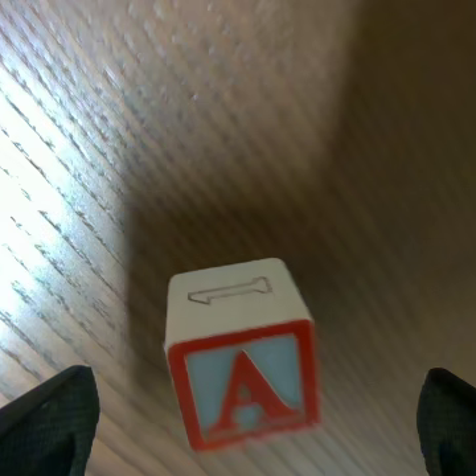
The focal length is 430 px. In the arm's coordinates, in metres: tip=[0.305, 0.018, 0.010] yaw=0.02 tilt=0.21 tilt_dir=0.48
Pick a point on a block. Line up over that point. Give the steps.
Block: at (241, 356)
Where the gripper would land: (250, 390)
Error right in the picture ~ -0.003 m
Error up in the picture ~ 0.013 m
Picture right, in the arm's axes = (cos(yaw), sin(yaw)) = (cos(0.02), sin(0.02)) = (1.000, 0.020)
Picture up, in the arm's axes = (-sin(yaw), cos(yaw)) = (-0.020, 1.000)
Move = error right * picture right + error up * picture up = -0.003 * (1.000, 0.020) + 0.013 * (-0.020, 1.000) = (-0.003, 0.013) m
Target = tip + move = (0.305, 0.018) + (-0.003, 0.013) = (0.302, 0.031) m
Distance to move = sqrt((-0.003)**2 + 0.013**2) = 0.013 m
Lined up before moving (within 0.02 m)? 0.013 < 0.02, so yes
